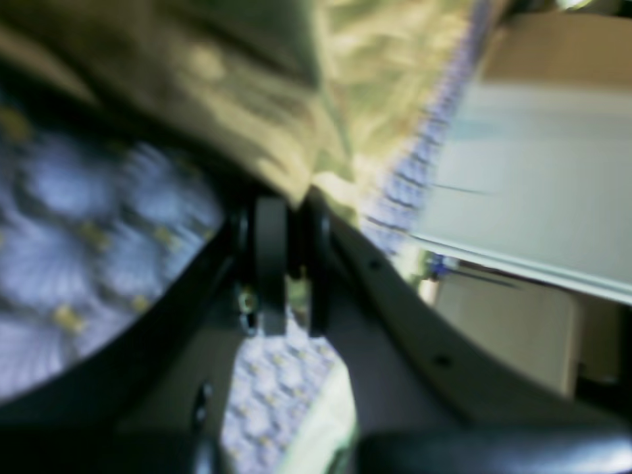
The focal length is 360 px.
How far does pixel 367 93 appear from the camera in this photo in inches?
9.31

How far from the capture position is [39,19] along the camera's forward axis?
7.6 cm

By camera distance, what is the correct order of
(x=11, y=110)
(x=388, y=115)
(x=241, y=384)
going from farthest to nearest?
(x=388, y=115)
(x=241, y=384)
(x=11, y=110)

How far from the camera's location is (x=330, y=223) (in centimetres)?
9.9

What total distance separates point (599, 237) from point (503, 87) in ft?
1.130

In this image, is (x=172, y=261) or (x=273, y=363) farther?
(x=273, y=363)

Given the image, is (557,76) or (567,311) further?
(567,311)

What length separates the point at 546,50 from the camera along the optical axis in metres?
0.692

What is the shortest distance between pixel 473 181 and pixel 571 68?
12.61 inches

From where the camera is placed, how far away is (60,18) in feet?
0.254

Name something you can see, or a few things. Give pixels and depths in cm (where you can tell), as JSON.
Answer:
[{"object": "pale bin", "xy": [561, 151], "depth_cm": 53.9}, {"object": "T-shirt", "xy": [238, 85]}]

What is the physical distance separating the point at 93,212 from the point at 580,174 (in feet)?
1.929

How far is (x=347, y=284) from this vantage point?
83 millimetres

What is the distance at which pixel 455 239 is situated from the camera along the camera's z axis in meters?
0.471

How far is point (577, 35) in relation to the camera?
2.311 feet

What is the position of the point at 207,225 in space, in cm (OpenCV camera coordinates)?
(-4.3, -0.5, 13.9)

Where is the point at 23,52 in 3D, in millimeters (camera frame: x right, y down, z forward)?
(-65, -41, 75)

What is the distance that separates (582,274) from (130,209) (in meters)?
0.468
